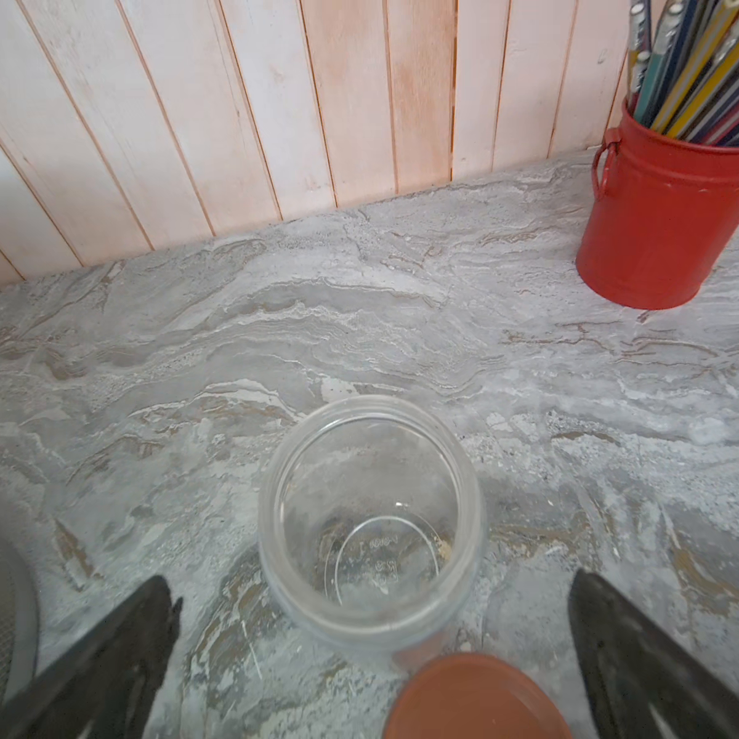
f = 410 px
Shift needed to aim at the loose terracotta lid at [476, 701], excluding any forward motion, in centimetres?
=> 4 cm to the right, then 11 cm down.
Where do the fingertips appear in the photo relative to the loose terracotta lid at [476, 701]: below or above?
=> Above.
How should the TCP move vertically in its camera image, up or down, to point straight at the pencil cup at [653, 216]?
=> Up.
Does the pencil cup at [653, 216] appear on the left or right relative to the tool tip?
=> Right.
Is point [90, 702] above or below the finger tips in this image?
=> Below.
